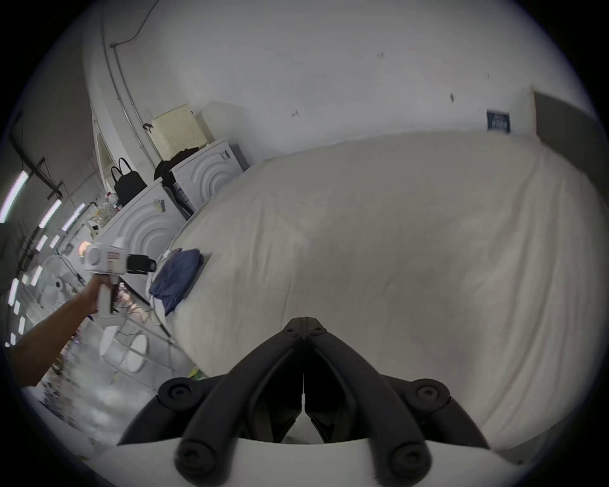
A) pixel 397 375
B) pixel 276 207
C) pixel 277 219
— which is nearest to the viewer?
pixel 397 375

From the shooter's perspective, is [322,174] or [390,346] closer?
[390,346]

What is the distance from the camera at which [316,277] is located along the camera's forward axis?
0.960 feet

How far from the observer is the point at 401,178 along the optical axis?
40.3 centimetres

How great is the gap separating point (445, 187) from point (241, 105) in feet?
4.749

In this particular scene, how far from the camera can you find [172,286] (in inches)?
16.73

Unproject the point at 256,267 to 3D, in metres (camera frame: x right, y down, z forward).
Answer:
(-0.101, 0.049, 0.368)

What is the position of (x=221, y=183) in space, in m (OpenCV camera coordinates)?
(-0.626, -0.459, 1.220)

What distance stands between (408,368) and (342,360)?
0.157m

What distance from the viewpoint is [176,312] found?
37.7 cm

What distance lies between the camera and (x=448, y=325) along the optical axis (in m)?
0.157

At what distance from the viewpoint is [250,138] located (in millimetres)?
1271

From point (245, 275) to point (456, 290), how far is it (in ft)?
1.235

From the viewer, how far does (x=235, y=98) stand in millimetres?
1027

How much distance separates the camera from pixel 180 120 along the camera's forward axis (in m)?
1.025

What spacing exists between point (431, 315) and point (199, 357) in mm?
380

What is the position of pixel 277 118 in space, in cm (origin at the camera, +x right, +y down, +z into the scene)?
(-19.3, -88.9, 106.5)

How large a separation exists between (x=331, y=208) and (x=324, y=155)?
505mm

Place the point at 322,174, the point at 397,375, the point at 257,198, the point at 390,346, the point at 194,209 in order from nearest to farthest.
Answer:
the point at 397,375
the point at 390,346
the point at 322,174
the point at 257,198
the point at 194,209

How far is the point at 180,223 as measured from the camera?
0.967 metres

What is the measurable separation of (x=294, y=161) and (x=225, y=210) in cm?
44.6

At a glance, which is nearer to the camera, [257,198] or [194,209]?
[257,198]
